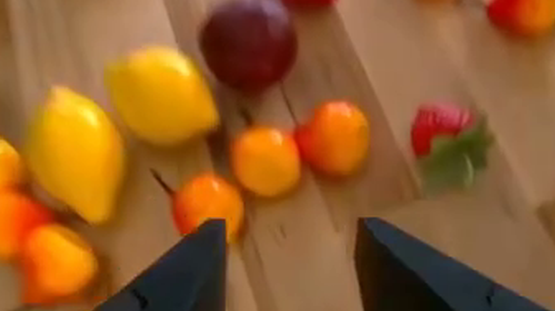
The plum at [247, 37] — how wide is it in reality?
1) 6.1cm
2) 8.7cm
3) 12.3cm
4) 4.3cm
4) 4.3cm
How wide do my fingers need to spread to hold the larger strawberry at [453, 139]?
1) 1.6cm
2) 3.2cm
2) 3.2cm
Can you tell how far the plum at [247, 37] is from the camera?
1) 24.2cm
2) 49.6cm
1) 24.2cm
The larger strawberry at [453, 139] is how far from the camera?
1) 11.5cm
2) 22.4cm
2) 22.4cm
